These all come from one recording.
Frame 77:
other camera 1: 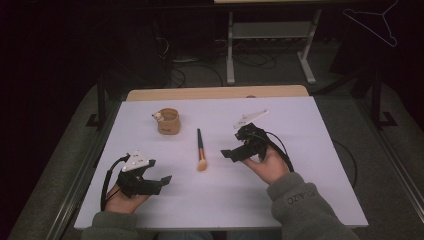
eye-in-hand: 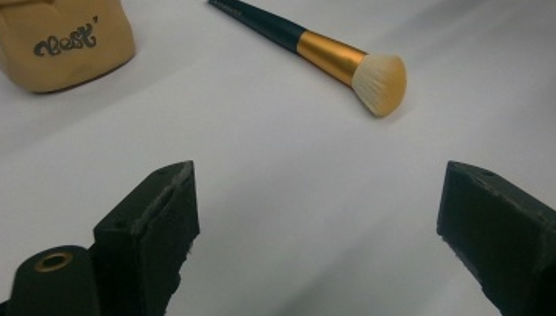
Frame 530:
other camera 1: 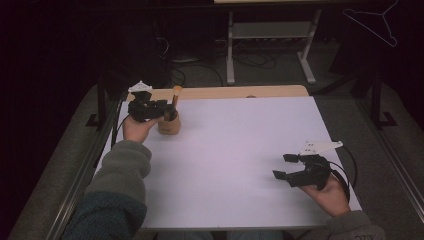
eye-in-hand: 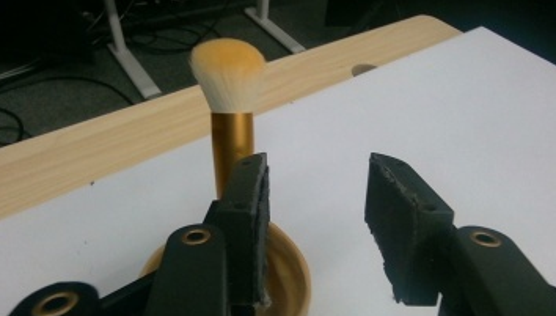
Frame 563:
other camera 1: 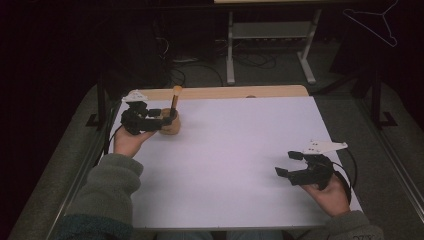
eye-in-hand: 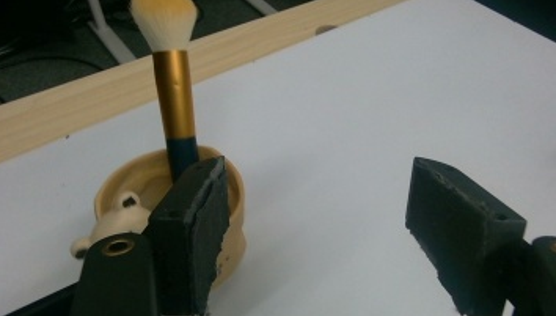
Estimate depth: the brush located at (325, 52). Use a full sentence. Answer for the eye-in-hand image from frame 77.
From the lens, the brush located at (325, 52) is about 0.223 metres away.
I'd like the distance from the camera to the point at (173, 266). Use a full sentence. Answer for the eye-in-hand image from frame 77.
The depth of the point at (173, 266) is 0.081 metres.
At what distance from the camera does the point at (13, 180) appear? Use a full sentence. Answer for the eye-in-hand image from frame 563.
The point at (13, 180) has a depth from the camera of 0.268 metres.
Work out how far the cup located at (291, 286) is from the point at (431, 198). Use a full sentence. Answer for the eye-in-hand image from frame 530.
The distance separating the cup located at (291, 286) and the point at (431, 198) is roughly 0.101 metres.
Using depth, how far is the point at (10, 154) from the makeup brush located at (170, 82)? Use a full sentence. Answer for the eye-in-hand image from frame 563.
The actual distance between the point at (10, 154) and the makeup brush located at (170, 82) is close to 0.225 metres.
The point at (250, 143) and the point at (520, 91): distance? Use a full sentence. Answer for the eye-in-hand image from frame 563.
Taking depth into account, the point at (250, 143) and the point at (520, 91) are 0.334 metres apart.
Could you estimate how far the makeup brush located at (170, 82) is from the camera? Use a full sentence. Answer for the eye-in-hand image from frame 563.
Relative to the camera, the makeup brush located at (170, 82) sits at a depth of 0.175 metres.
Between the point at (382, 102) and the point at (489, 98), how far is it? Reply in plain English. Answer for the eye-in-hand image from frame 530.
Straight-line distance, the point at (489, 98) to the point at (382, 102): 0.145 metres.
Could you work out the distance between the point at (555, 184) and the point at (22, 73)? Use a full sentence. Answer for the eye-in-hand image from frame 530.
The actual distance between the point at (555, 184) and the point at (22, 73) is close to 1.688 metres.
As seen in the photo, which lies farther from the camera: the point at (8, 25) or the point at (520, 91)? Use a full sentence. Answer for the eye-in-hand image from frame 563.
In terms of distance to the camera, between the point at (8, 25) and the point at (520, 91) the larger belongs to the point at (8, 25).
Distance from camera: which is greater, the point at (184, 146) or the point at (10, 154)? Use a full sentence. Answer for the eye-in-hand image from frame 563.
Between the point at (184, 146) and the point at (10, 154), the object deeper in the scene is the point at (10, 154).
